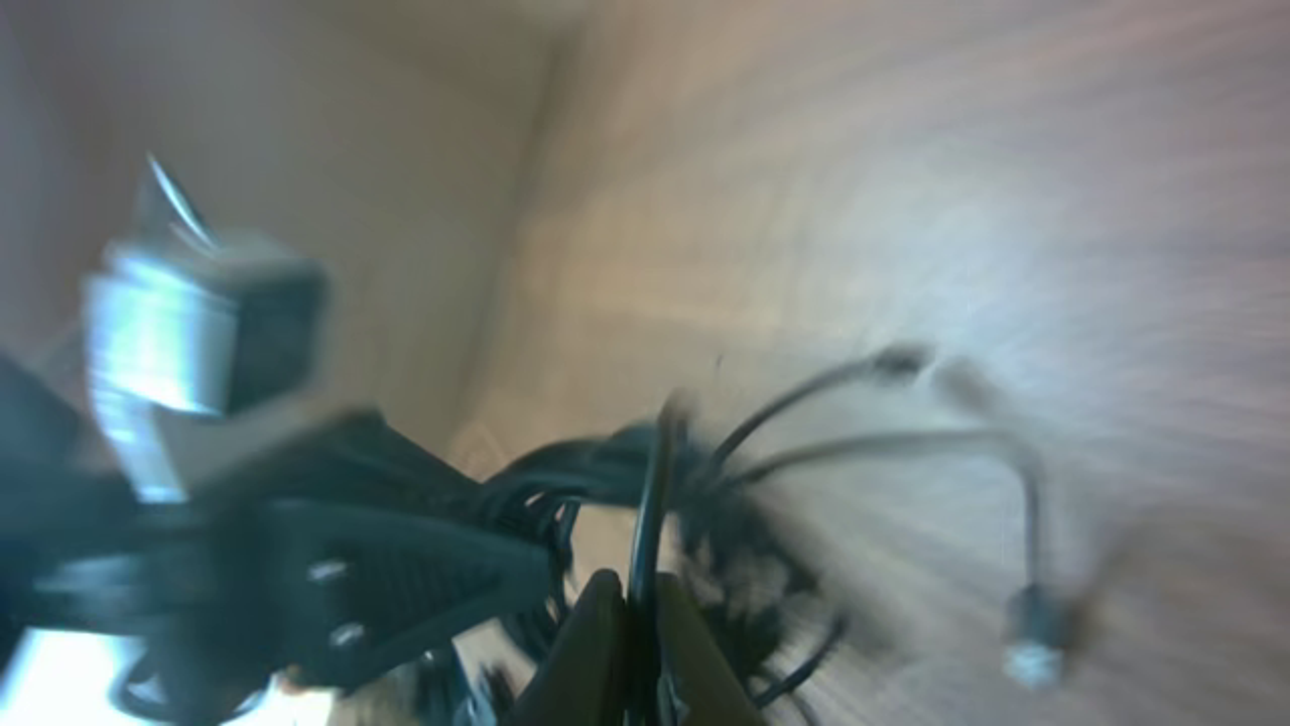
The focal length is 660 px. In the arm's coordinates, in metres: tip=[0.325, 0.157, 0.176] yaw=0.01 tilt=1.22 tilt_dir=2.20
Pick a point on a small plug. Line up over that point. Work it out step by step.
Small plug: pixel (1037, 614)
Where the gripper would land: (1193, 638)
Offset right in the picture ≈ -0.043 m
Offset up in the picture ≈ 0.008 m
Picture right, in the arm's axes = (cos(yaw), sin(yaw)) = (cos(0.01), sin(0.01)) = (1.000, 0.010)
Picture up, in the arm's axes = (-sin(yaw), cos(yaw)) = (-0.010, 1.000)
Move = offset right × picture right + offset up × picture up = -0.043 × (1.000, 0.010) + 0.008 × (-0.010, 1.000) = (-0.043, 0.008) m
Target = tip + move = (0.325, 0.157) + (-0.043, 0.008) = (0.282, 0.165) m
Distance to move = √((-0.043)² + 0.008²) = 0.044 m
Lined up to begin with (within 0.02 m)? 0.044 ≥ 0.02, so no
